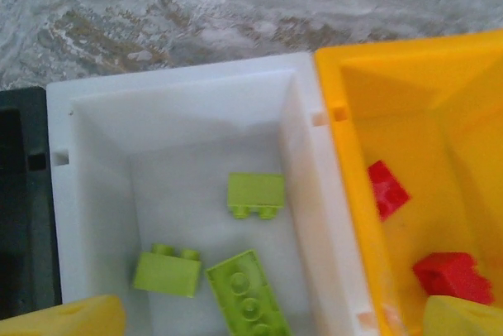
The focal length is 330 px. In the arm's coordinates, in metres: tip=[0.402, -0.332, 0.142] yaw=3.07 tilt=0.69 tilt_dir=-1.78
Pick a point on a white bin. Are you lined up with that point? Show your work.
White bin: at (145, 146)
Where the gripper would land if it went straight down: (253, 292)
Gap right in the image ≈ -0.068 m
Gap up in the image ≈ 0.088 m
Image right, in the arm's axes = (cos(yaw), sin(yaw)) = (cos(3.07), sin(3.07)) = (-0.997, 0.072)
Image up, in the arm's axes = (-sin(yaw), cos(yaw)) = (-0.072, -0.997)
Move = gap right * image right + gap up * image up = -0.068 * (-0.997, 0.072) + 0.088 * (-0.072, -0.997) = (0.061, -0.093) m
Target = tip + move = (0.402, -0.332) + (0.061, -0.093) = (0.463, -0.425) m
Length of the move = sqrt(0.061^2 + (-0.093)^2) = 0.111 m
Lined up (within 0.02 m)? 0.111 >= 0.02, so no
